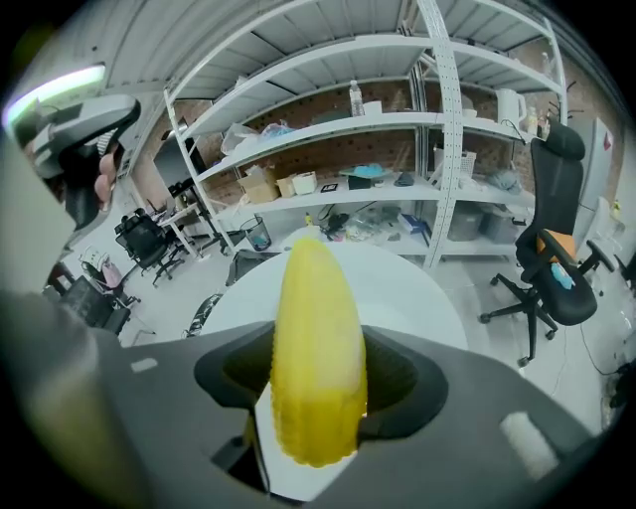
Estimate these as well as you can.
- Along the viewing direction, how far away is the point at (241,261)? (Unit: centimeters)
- 142.4 centimeters.
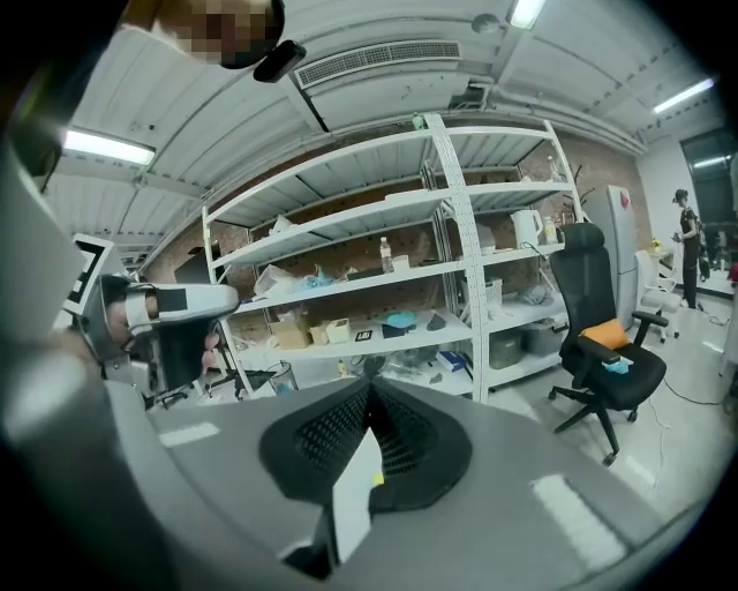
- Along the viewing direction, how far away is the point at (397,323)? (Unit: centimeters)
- 105.2 centimeters.
